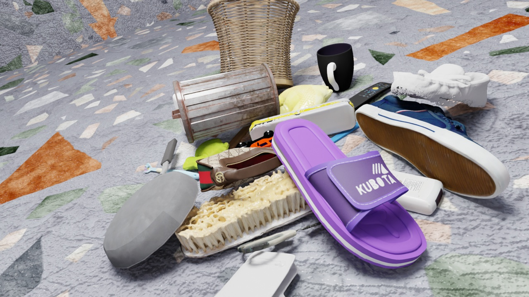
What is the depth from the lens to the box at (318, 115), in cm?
75.3
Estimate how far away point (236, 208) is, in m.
0.553
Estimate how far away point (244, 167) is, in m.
0.589
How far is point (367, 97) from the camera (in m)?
0.837
